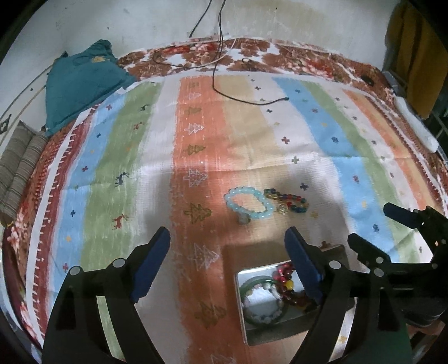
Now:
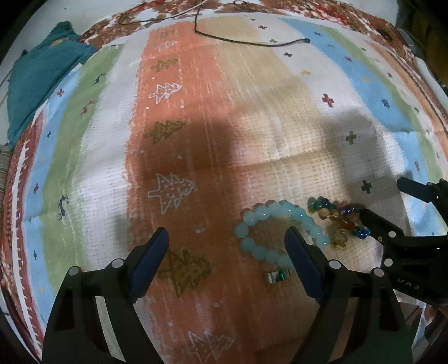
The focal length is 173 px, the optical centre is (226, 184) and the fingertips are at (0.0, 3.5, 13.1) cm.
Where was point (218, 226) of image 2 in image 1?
[216, 195]
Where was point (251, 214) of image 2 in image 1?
[233, 191]
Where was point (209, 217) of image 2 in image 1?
[213, 191]
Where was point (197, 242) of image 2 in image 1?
[206, 201]
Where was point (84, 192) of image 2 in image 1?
[142, 172]
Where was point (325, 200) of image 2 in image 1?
[274, 189]
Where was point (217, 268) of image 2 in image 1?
[214, 214]
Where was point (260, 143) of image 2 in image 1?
[242, 161]
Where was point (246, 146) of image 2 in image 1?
[234, 161]
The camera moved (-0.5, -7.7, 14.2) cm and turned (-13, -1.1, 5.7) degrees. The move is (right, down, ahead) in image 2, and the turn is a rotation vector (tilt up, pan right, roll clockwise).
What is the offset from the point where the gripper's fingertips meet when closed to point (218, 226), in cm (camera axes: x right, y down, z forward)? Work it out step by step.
Match in image 1: (216, 195)
Lens distortion: small
Corrected for the turn = (216, 195) rotated by (13, 1.1, -5.7) degrees = (218, 156)
Shift in y = 156 − 226 = -70 px
Pixels from centre = 156 − 184 = -28 px
Depth = (focal length × move down − pixels from centre × move ahead) ÷ shift = (173 × (-7.7) − (-28) × 14.2) ÷ (-70) = (-1332.1 − (-397.6)) ÷ (-70) = -934.5 ÷ (-70) = 13.3 cm
Right of the camera = (x − centre x) × depth ÷ focal length = (218 − 226) × 13.3 ÷ 173 = -0.6 cm
Down from the camera = (y − centre y) × depth ÷ focal length = (226 − 184) × 13.3 ÷ 173 = 3.2 cm
Offset = (right, down, depth) − fingertips = (-0.6, 3.2, 13.3) − (0.0, 3.5, 13.1) = (-0.6, -0.3, 0.2) cm
Is that point where the fingertips would close? yes
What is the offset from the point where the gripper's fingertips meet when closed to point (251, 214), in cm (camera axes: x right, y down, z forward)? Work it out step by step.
Match in image 1: (233, 191)
Lens distortion: small
Corrected for the turn = (233, 191) rotated by (13, 1.1, -5.7) degrees = (235, 150)
Shift in y = 150 − 214 = -64 px
Pixels from centre = 150 − 184 = -34 px
Depth = (focal length × move down − pixels from centre × move ahead) ÷ shift = (173 × (-7.7) − (-34) × 14.2) ÷ (-64) = (-1332.1 − (-482.8)) ÷ (-64) = -849.3 ÷ (-64) = 13.3 cm
Right of the camera = (x − centre x) × depth ÷ focal length = (251 − 226) × 13.3 ÷ 173 = 1.9 cm
Down from the camera = (y − centre y) × depth ÷ focal length = (214 − 184) × 13.3 ÷ 173 = 2.3 cm
Offset = (right, down, depth) − fingertips = (1.9, 2.3, 13.3) − (0.0, 3.5, 13.1) = (1.9, -1.2, 0.2) cm
Is that point where the fingertips would close? maybe
